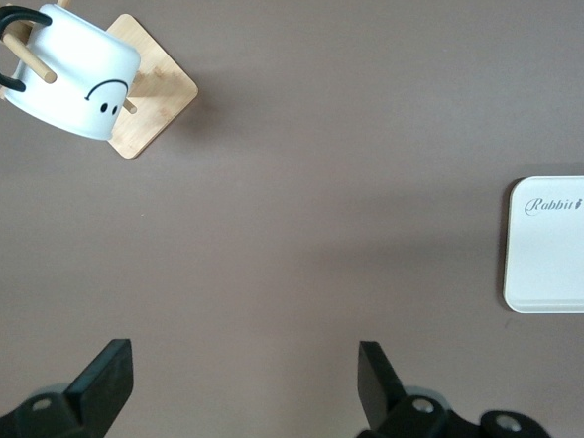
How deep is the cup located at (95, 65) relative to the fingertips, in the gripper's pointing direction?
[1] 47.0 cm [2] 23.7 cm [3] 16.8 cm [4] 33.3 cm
[3]
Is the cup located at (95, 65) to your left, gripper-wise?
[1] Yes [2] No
[1]
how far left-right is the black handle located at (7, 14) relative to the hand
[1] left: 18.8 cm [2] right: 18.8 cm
[1]
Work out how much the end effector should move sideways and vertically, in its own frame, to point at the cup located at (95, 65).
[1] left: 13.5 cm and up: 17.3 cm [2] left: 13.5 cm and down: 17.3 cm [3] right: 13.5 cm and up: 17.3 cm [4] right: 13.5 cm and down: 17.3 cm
[1]
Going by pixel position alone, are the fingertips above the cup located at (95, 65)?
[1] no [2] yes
[1]
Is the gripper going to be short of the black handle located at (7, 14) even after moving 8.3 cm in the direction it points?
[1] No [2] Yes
[2]
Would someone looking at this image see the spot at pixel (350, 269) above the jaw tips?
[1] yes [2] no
[1]
